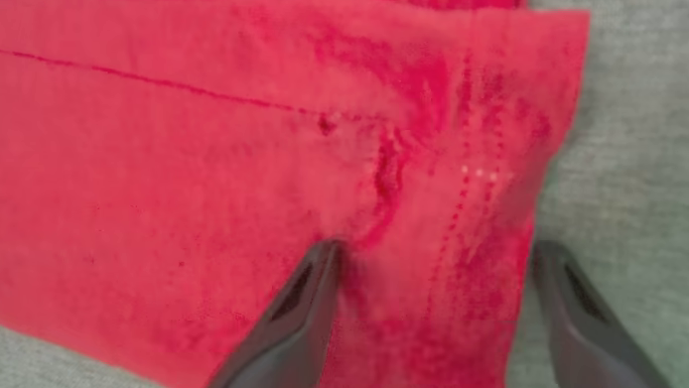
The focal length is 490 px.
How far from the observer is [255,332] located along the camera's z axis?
83 millimetres

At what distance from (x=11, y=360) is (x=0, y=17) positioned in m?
0.09

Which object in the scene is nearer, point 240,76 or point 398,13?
point 398,13

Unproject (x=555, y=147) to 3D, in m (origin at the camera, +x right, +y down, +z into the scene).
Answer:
(0.037, -0.008, 0.081)

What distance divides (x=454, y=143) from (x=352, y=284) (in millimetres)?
36

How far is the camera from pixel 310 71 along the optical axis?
0.328ft

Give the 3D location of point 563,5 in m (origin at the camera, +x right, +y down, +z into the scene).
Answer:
(0.038, -0.033, 0.081)

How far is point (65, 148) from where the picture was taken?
12.9cm

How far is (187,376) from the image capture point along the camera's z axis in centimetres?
12.2

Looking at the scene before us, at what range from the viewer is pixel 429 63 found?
8.6cm

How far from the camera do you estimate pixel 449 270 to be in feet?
0.29

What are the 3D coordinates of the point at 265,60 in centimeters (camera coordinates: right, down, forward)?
(-1.5, -2.7, 10.4)

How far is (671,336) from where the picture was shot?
0.07 metres

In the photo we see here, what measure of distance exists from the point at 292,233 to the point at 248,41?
4.0cm

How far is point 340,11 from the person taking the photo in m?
0.09

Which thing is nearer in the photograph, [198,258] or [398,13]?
[398,13]

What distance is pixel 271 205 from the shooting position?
4.27 inches

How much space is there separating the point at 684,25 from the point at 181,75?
9.9cm

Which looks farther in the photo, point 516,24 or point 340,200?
point 340,200
